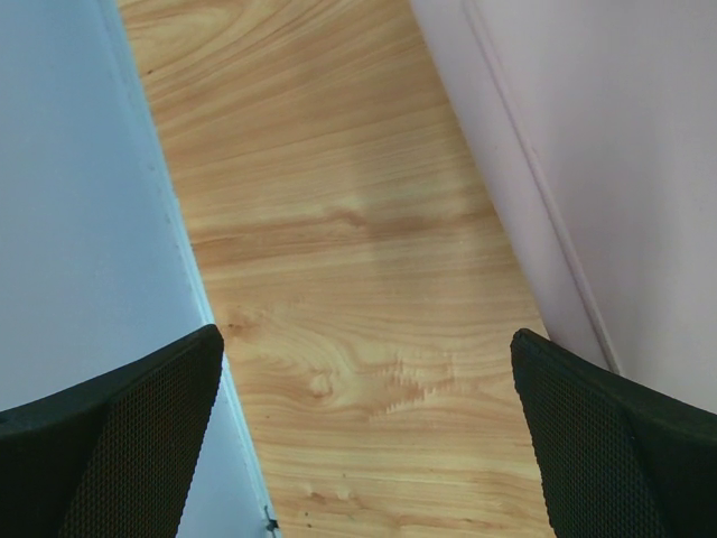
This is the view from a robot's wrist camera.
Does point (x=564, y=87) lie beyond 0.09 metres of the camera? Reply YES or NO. YES
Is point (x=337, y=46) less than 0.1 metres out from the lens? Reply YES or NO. NO
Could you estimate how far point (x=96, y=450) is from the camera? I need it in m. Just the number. 0.081
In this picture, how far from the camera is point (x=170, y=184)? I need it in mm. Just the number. 291
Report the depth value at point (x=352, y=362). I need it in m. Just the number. 0.264
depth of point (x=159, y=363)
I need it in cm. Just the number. 10.8
